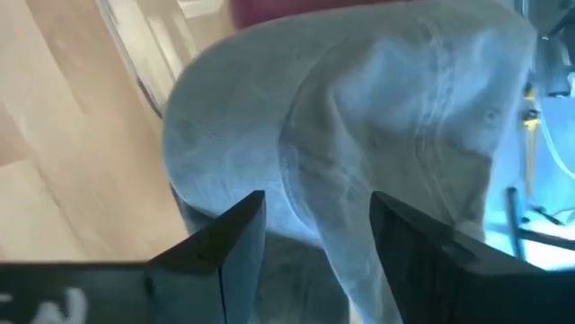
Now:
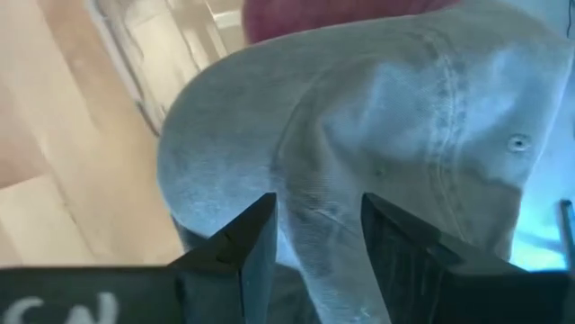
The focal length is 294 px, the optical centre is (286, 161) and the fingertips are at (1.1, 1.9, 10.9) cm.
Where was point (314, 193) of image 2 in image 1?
[329, 155]
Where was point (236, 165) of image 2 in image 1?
[245, 136]
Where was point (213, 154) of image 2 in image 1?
[221, 126]
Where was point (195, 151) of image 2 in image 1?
[203, 124]
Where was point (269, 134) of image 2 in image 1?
[278, 105]
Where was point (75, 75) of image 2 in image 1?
[55, 54]
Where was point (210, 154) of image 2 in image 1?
[218, 126]
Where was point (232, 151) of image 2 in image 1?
[240, 123]
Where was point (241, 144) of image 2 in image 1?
[250, 114]
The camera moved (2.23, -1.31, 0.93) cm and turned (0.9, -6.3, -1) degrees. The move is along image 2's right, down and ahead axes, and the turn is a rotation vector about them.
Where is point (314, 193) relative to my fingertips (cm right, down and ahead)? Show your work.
Same point in image 1: (329, 155)
Lens distortion: small
Without the rotation = (329, 155) rotated by (-0.9, 6.3, 1) degrees = (363, 161)
Disparity in x = 363 - 314 = 49 px
Pixels from centre = 363 - 286 = 77 px
Depth = (focal length * move right - pixels from centre * move ahead) / disparity = (294 * 2.23 - 77 * 0.93) / 49 = (655.62 - 71.61) / 49 = 584.01 / 49 = 11.9 cm
Right of the camera = (x - centre x) * depth / focal length = (314 - 286) * 11.9 / 294 = 1.1 cm
Down from the camera = (y - centre y) * depth / focal length = (193 - 161) * 11.9 / 294 = 1.3 cm
From the fingertips = (right, down, depth) - fingertips = (1.1, 1.3, 11.9) - (1.1, 1.9, 10.9) = (0.0, -0.6, 1.0) cm
Between the fingers? maybe
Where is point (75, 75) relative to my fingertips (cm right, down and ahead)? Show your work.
Same point in image 1: (55, 54)
Lens distortion: small
Without the rotation = (55, 54) rotated by (-0.9, 6.3, 1) degrees = (106, 63)
Disparity in x = 106 - 75 = 31 px
Pixels from centre = 106 - 286 = -180 px
Depth = (focal length * move right - pixels from centre * move ahead) / disparity = (294 * 2.23 - (-180) * 0.93) / 31 = (655.62 - (-167.4)) / 31 = 823.02 / 31 = 26.5 cm
Right of the camera ~ -19.3 cm
Down from the camera ~ -7.9 cm
From the fingertips = (right, down, depth) - fingertips = (-19.3, -7.9, 26.5) - (1.1, 1.9, 10.9) = (-20.4, -9.8, 15.6) cm
Between the fingers? no
